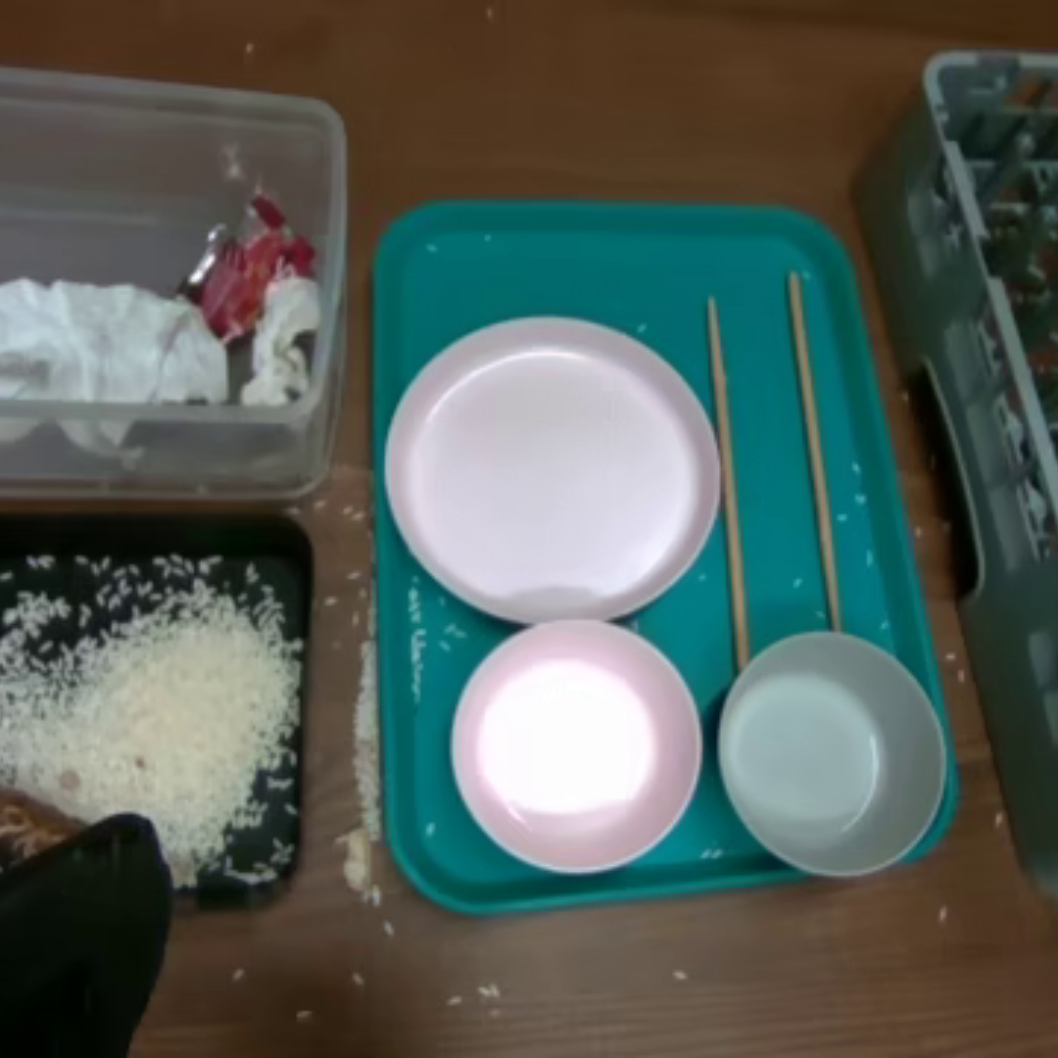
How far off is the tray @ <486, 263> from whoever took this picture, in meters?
0.593 m
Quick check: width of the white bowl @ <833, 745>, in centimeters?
11.9 cm
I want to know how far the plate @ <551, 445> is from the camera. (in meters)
0.555 m
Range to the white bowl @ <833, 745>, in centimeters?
52.1 cm
